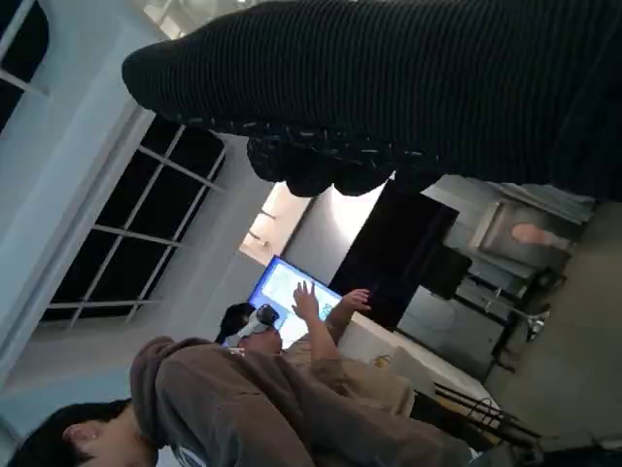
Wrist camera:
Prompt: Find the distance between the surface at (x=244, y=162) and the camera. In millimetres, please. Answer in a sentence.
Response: In this image, the depth of the surface at (x=244, y=162) is roughly 1552 millimetres.

